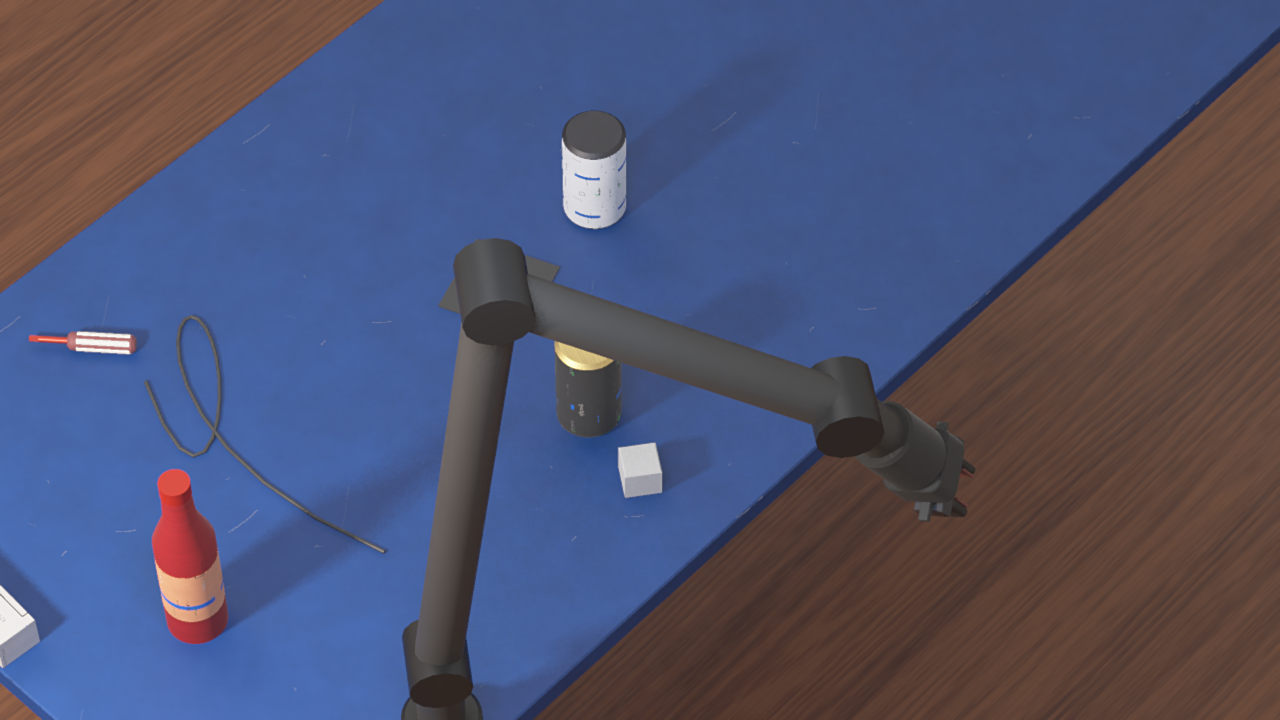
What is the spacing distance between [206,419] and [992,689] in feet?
3.611

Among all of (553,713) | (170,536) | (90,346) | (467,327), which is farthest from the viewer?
(553,713)

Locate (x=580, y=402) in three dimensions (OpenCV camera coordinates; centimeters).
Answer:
(-5.9, 4.2, 363.8)

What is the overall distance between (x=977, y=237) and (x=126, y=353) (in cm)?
89.5

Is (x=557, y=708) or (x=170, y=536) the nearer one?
(x=170, y=536)

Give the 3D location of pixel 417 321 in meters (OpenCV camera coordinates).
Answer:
(-0.230, -0.040, 3.777)

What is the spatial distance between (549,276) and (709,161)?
23.1cm

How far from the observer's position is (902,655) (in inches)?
170.72

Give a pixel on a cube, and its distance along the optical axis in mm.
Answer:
[640, 470], 3620 mm

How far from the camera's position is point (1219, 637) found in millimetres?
4352

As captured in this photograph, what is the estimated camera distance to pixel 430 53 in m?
3.998

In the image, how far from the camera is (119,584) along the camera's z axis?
3.582 meters

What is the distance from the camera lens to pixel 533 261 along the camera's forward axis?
3.822 meters

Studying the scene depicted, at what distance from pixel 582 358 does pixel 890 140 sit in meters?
0.518

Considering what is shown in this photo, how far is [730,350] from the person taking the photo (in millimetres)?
3026

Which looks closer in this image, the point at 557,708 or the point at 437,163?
the point at 437,163

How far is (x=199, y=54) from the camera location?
490.1cm

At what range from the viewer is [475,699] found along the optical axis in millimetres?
3465
